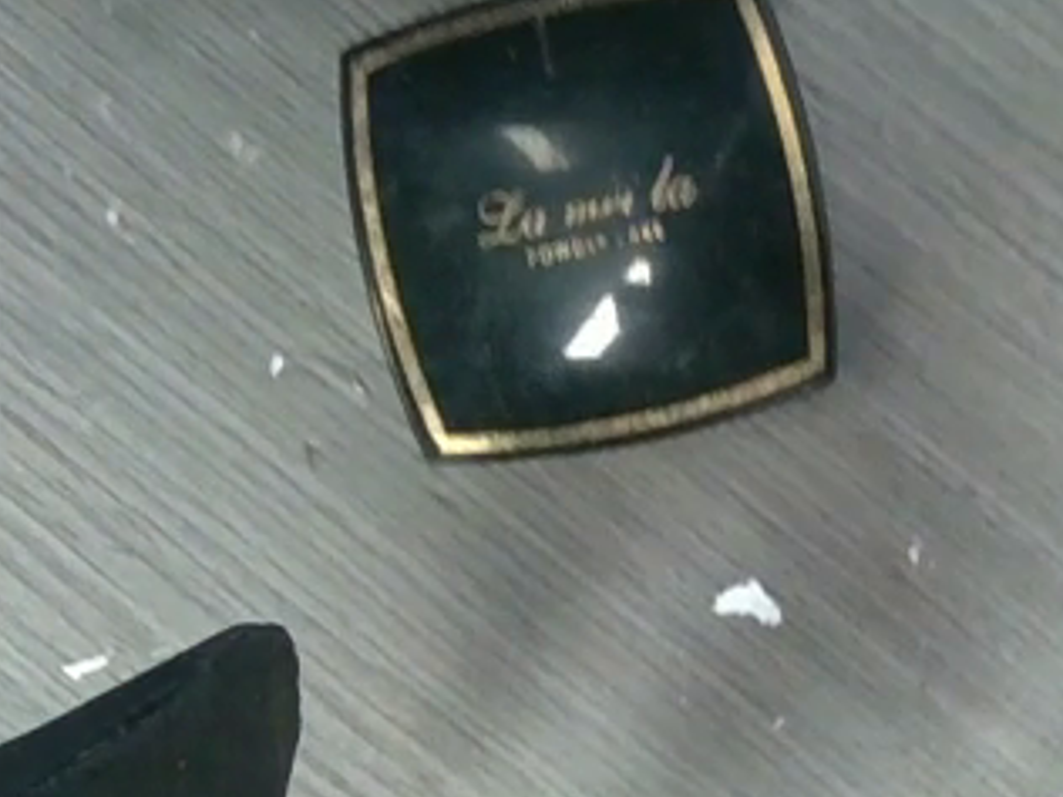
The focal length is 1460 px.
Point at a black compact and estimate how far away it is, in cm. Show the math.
Pixel: (580, 149)
Edges: (366, 258), (811, 169)
Size in pixels = sqrt((811 - 366)**2 + (258 - 169)**2) = 454 px
Real size ~ 6.5 cm
Distance = focal length * real size / size in pixels = 1460 * 6.5 / 454 = 20.9 cm
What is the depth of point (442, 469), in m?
0.23
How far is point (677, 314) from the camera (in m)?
0.21
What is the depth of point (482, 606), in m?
0.23
